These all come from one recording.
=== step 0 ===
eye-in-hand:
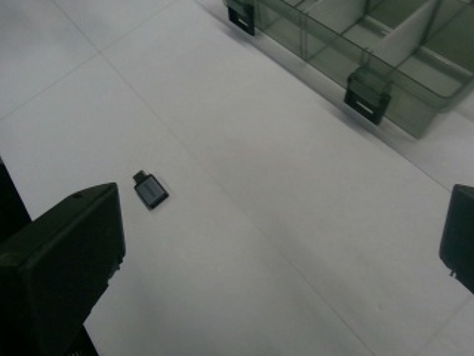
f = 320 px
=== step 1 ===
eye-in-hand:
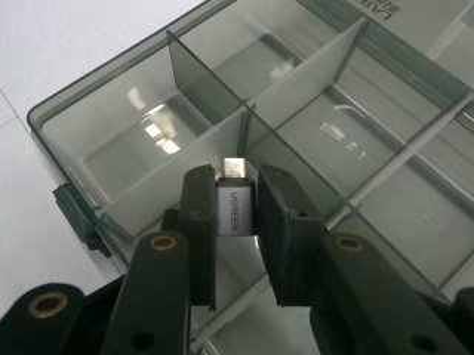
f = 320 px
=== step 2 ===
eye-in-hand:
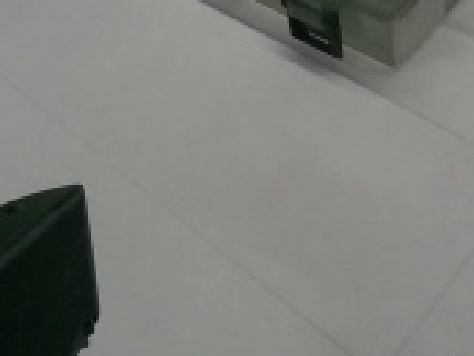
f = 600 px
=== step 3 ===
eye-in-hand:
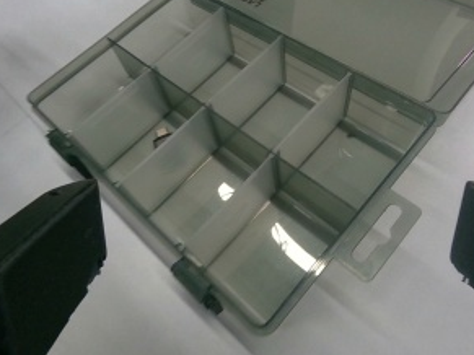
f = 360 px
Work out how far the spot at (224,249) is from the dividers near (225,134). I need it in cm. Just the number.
6.5

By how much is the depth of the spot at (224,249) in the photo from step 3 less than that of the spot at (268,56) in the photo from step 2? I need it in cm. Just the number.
8.2

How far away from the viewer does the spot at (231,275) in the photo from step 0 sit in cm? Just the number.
17.8

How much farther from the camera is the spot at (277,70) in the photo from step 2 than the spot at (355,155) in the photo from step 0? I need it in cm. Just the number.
7.9

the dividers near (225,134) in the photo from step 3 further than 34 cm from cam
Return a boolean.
false

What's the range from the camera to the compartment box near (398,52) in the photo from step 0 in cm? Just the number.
19.4

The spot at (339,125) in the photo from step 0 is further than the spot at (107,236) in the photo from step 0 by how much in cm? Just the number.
12.2

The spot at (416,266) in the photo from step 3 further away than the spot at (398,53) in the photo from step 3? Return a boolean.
false

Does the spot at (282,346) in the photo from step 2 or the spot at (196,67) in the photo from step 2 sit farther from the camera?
spot at (196,67) in the photo from step 2

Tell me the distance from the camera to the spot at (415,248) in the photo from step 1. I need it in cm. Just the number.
14.1

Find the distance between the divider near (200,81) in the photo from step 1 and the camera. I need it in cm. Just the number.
13.2

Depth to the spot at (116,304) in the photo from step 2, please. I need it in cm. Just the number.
23.6

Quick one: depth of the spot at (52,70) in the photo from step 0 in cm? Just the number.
27.7

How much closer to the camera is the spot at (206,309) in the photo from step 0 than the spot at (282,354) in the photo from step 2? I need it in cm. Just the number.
3.3

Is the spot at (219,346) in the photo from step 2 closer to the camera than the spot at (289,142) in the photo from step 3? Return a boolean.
false

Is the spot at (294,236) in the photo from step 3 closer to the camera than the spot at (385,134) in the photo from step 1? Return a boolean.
false

